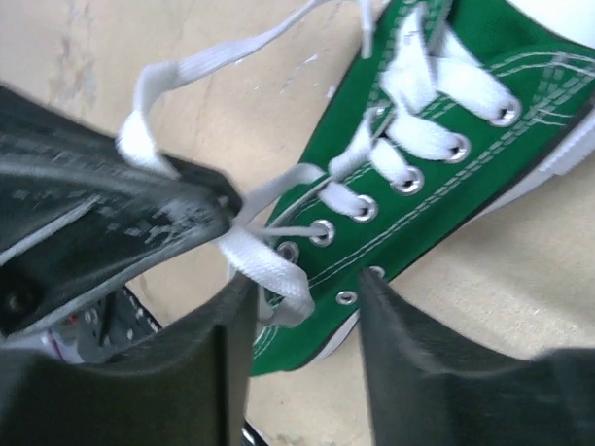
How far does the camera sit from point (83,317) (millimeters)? 429 mm
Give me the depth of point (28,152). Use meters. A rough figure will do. 0.11 m
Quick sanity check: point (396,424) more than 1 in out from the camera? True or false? True
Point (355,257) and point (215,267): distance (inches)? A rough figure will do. 7 in
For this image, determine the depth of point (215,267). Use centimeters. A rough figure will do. 30 cm
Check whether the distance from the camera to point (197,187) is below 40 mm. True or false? False
